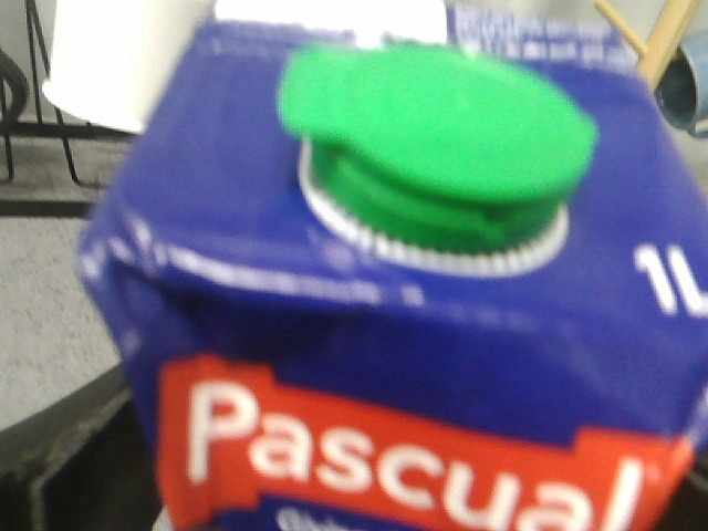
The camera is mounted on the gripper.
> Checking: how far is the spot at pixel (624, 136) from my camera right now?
About 6.4 cm
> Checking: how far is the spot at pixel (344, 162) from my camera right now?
About 5.1 cm
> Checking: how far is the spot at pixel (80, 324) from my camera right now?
About 28.2 cm
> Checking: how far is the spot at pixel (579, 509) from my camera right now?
About 5.7 cm
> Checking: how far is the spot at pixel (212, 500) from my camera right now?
About 6.4 cm
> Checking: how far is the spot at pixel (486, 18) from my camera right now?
About 7.8 cm
